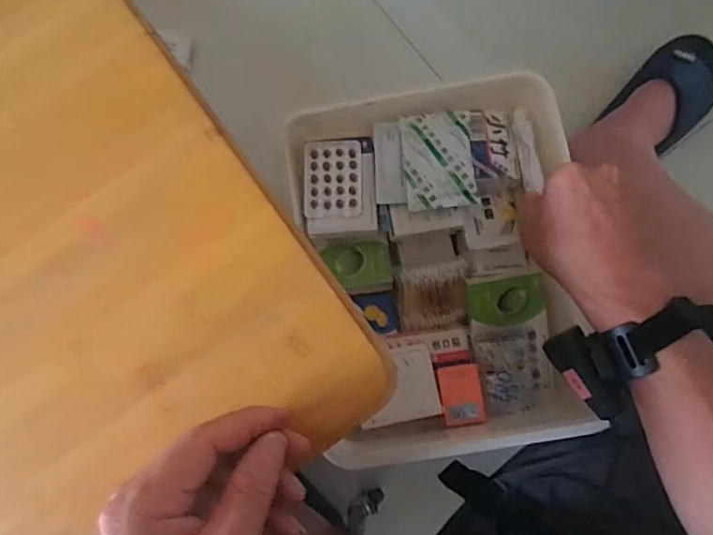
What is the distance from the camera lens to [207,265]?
13.55 inches

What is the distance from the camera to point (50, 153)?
36.2 centimetres

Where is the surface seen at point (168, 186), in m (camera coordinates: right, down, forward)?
(-0.124, -0.053, 0.352)

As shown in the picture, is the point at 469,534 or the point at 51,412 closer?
the point at 51,412

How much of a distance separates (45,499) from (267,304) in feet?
0.598

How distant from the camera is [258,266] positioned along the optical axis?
34.0 cm

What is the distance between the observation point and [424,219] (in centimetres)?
53.4

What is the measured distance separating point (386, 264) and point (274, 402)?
285mm

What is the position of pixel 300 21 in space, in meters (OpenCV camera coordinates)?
(-0.102, -0.451, 0.987)

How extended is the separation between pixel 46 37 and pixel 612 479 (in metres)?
0.535

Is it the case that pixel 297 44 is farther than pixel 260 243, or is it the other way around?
pixel 297 44

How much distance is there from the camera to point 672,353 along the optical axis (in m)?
0.347

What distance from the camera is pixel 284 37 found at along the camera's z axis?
98.9cm

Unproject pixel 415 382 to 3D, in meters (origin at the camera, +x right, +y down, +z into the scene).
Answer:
(0.059, 0.115, 0.531)

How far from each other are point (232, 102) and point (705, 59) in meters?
0.782

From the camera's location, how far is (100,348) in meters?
0.341

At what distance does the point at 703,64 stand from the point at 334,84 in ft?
1.970

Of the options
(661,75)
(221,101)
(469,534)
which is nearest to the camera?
(469,534)

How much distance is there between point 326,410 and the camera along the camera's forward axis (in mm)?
325

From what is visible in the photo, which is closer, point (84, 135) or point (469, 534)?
point (84, 135)

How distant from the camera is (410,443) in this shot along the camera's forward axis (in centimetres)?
50.2

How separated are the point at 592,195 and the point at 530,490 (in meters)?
0.257

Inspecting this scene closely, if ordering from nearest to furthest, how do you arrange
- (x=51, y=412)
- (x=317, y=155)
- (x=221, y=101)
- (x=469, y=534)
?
(x=51, y=412) < (x=469, y=534) < (x=317, y=155) < (x=221, y=101)
